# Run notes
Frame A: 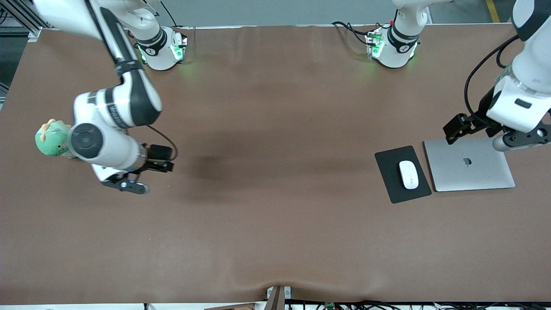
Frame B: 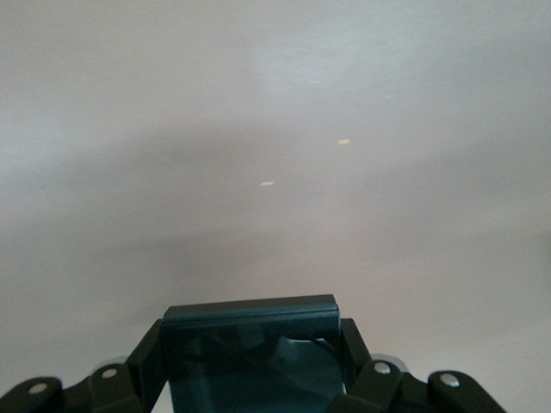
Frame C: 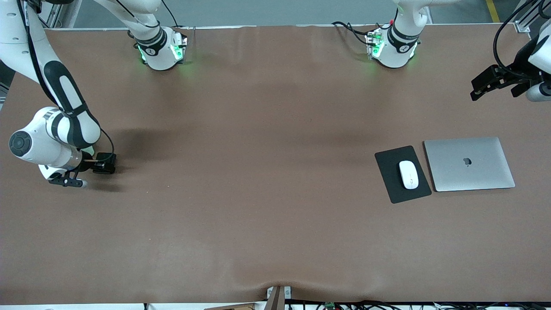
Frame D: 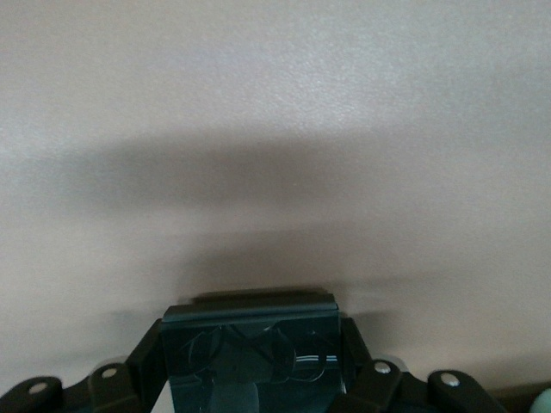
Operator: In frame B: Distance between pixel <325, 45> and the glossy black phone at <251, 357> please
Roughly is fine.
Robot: Around 27 cm.
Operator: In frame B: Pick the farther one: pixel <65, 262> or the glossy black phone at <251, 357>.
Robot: Pixel <65, 262> is more distant.
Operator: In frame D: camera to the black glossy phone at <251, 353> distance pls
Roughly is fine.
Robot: Roughly 14 cm.
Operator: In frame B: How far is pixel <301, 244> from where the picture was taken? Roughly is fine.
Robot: Approximately 35 cm.
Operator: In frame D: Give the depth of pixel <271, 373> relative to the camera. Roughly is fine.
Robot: About 14 cm.
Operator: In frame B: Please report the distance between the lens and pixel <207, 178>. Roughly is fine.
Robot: Approximately 32 cm.
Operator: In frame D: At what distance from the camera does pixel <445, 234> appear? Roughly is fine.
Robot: 14 cm or so.
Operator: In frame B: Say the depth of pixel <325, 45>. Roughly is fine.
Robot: Maybe 29 cm.
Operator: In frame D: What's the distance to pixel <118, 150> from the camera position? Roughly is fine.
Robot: Depth: 14 cm.
